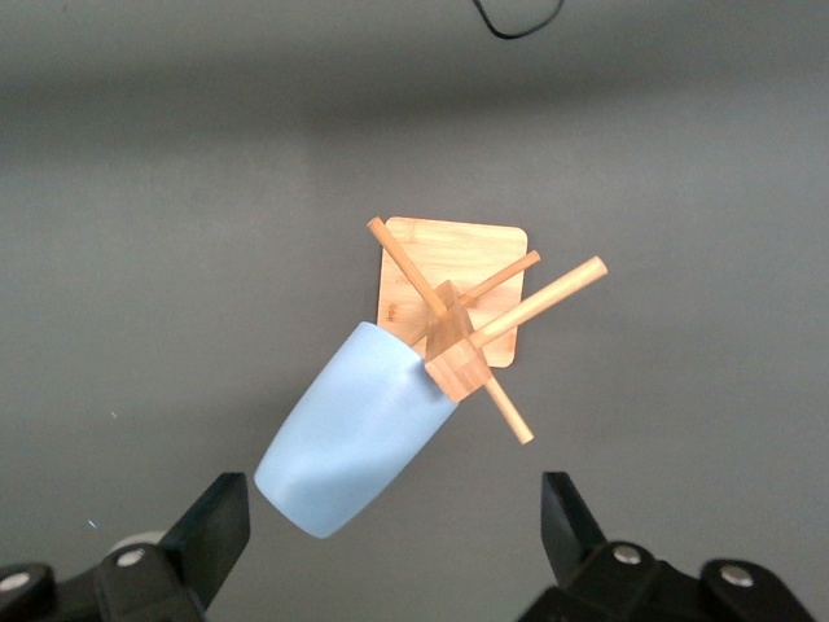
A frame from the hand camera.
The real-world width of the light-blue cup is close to 68 mm.
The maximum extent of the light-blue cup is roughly 107 mm.
